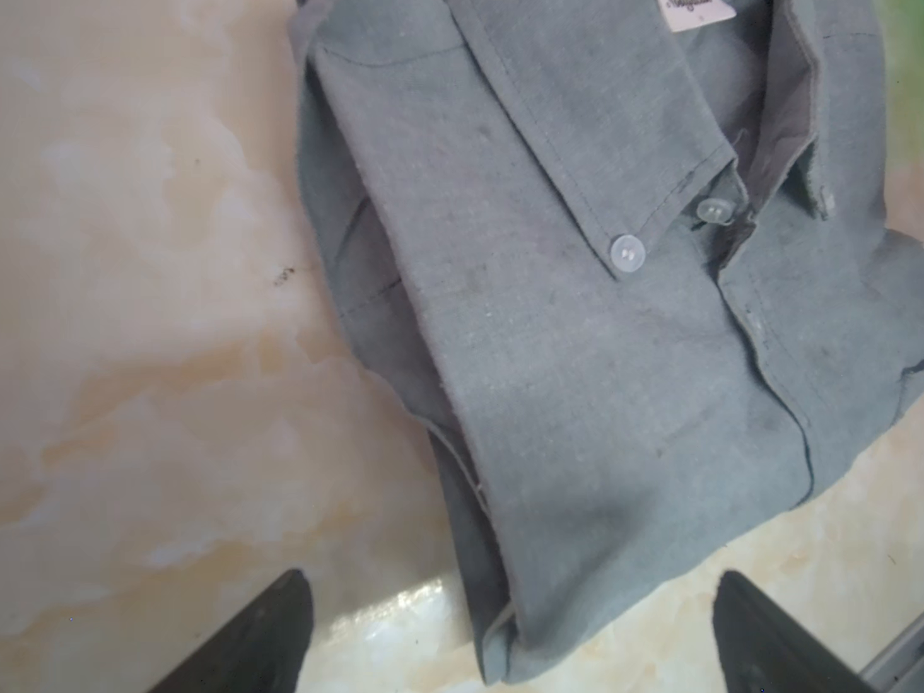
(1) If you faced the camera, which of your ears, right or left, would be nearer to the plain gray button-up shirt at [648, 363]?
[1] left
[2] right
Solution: 1
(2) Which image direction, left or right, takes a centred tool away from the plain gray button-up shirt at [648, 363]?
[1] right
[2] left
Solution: 2
